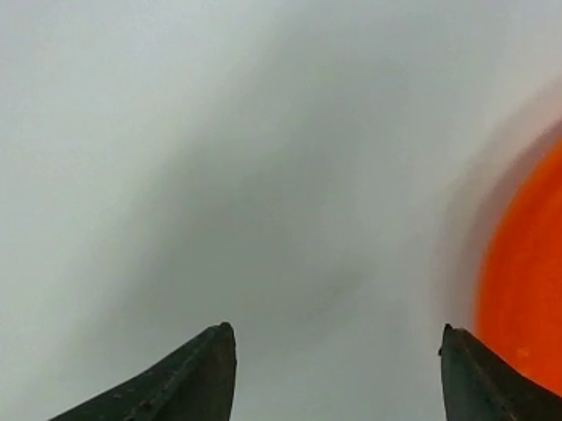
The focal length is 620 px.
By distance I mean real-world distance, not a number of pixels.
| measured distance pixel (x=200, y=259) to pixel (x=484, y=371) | 11.7 cm |
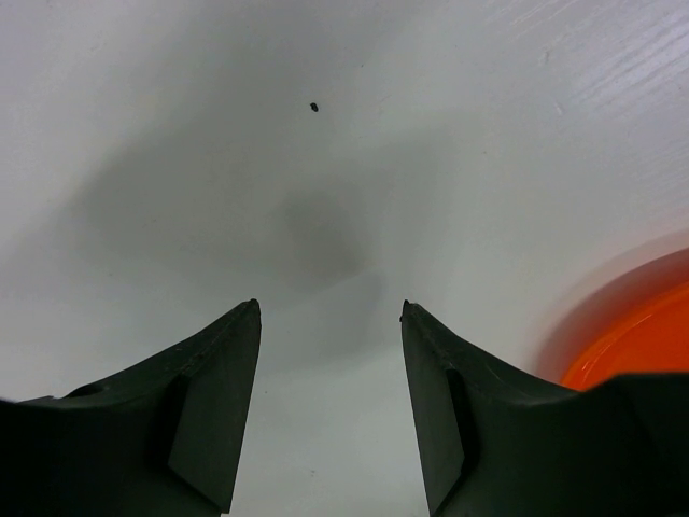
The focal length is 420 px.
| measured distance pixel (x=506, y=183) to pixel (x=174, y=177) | 11.8 cm |
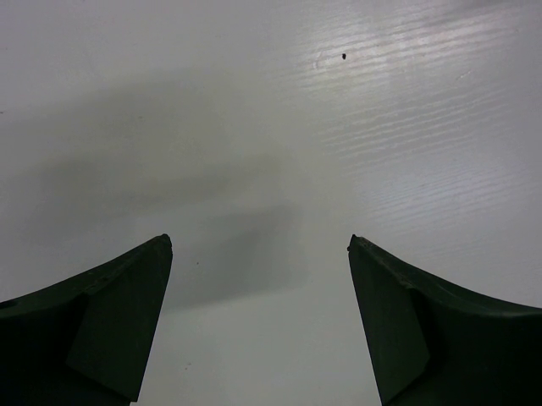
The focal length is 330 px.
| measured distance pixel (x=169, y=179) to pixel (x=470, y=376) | 17.9 cm |
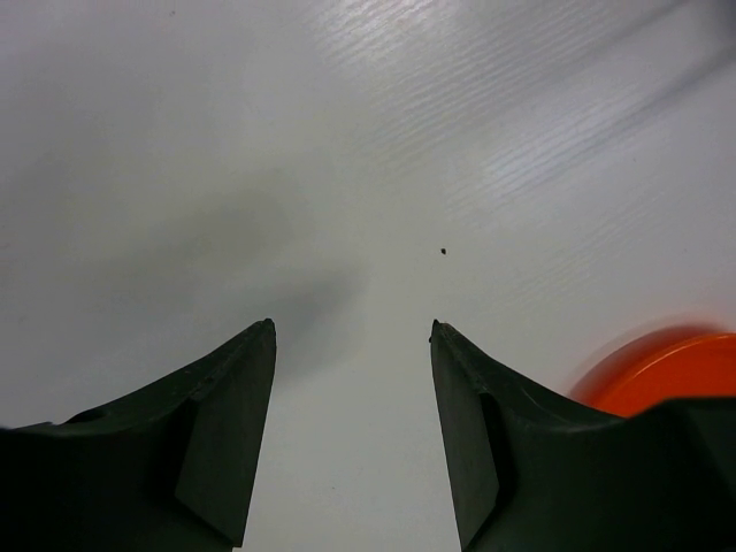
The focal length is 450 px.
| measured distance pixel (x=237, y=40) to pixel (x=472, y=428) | 14.5 cm |
